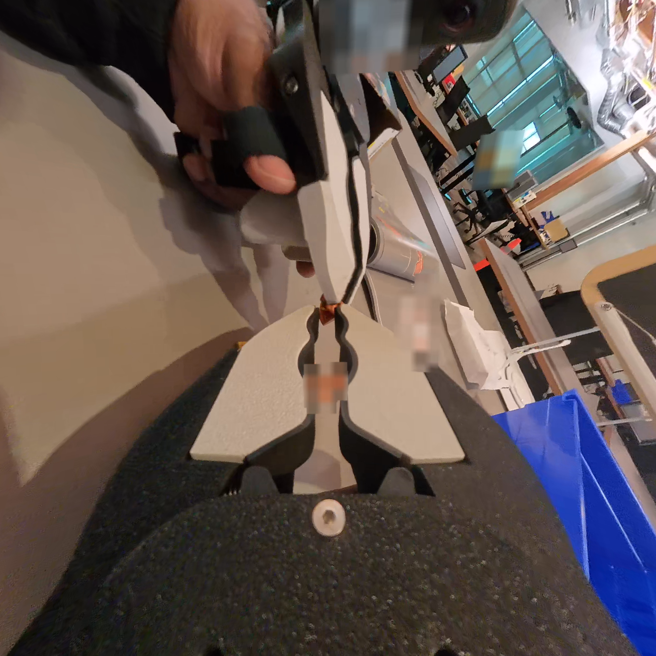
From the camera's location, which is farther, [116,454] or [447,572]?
[116,454]

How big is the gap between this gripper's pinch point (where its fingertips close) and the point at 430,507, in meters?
0.104

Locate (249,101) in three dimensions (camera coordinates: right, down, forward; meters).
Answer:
(-0.037, -0.106, 0.129)

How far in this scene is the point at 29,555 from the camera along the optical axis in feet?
0.300

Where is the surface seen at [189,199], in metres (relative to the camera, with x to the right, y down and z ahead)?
(-0.096, -0.089, 0.190)

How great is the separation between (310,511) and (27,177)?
19.6 centimetres

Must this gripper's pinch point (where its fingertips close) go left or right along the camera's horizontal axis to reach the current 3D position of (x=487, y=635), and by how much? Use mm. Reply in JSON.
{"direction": "right", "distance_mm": 22}

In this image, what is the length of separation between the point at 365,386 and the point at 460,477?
0.032 m

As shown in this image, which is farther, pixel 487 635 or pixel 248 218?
pixel 248 218

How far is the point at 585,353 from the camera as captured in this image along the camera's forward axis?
211.2 centimetres

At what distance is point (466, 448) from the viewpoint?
0.216 feet

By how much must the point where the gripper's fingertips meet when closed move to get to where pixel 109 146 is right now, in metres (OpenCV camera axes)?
(-0.132, -0.101, 0.023)

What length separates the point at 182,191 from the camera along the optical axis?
0.189m

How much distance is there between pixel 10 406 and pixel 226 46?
0.177 meters

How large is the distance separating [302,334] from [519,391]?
51.8cm

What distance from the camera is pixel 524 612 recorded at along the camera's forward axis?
0.040 metres

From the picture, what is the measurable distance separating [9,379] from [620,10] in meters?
7.709

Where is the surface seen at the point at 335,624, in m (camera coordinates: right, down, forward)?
(0.001, 0.042, 0.039)

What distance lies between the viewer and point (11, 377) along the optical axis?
10.5 centimetres

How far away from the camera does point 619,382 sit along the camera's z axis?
3.155 m

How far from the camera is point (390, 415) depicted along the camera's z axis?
0.242 ft

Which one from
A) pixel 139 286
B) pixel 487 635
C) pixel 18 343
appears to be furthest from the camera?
pixel 139 286

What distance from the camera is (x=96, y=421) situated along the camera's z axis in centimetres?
11.6

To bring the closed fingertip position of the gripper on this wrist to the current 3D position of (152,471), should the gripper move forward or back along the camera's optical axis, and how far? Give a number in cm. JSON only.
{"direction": "back", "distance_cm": 8.4}

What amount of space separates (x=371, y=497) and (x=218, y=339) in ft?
0.448

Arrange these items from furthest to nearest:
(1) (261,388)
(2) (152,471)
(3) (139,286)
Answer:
(3) (139,286) > (1) (261,388) > (2) (152,471)
